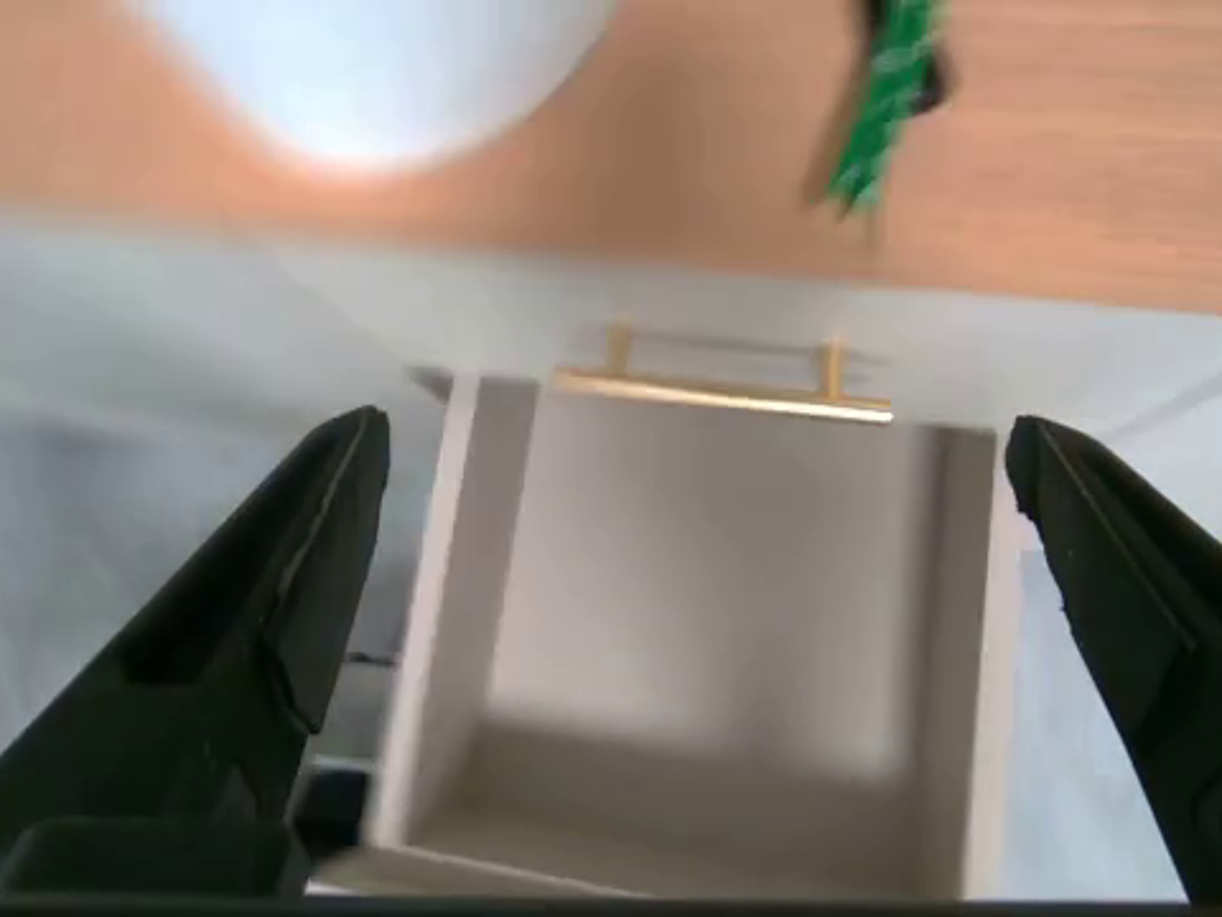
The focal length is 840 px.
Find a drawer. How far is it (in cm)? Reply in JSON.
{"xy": [701, 722], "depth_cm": 61.4}
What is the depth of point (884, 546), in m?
0.63
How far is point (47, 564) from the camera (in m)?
1.09
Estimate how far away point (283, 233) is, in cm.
24.6
